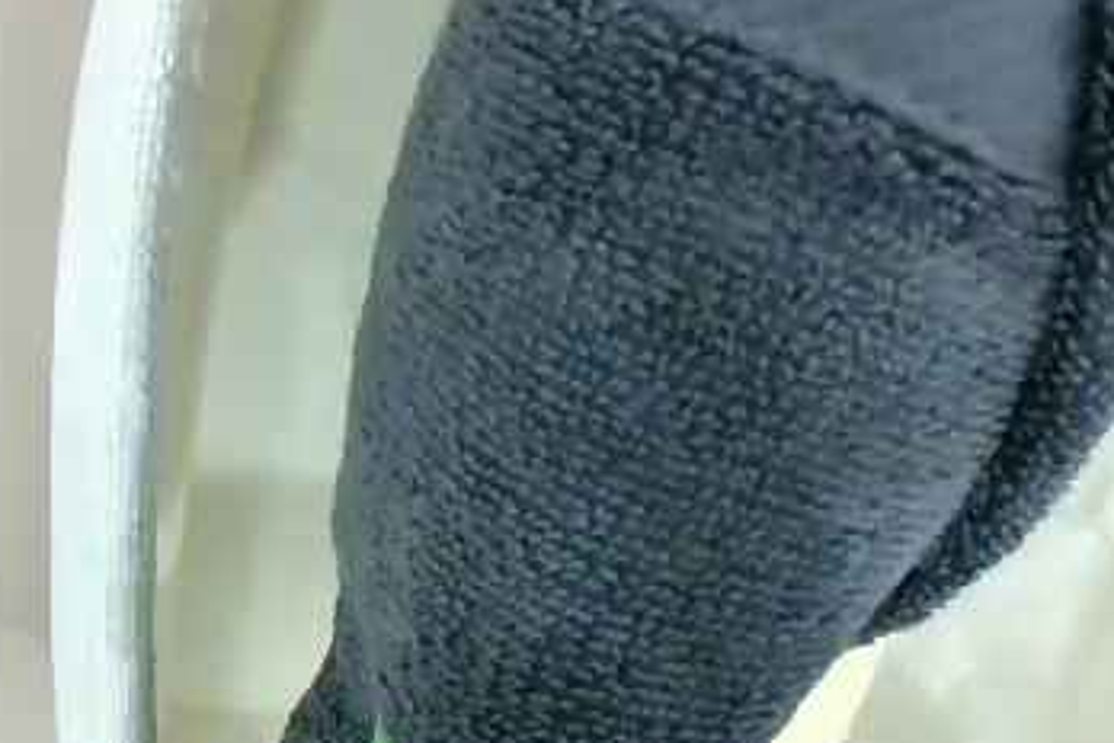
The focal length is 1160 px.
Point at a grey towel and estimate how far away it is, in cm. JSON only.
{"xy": [840, 110], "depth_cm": 8.4}
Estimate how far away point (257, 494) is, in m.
0.268
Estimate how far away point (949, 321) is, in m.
0.089
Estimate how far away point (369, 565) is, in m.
0.112
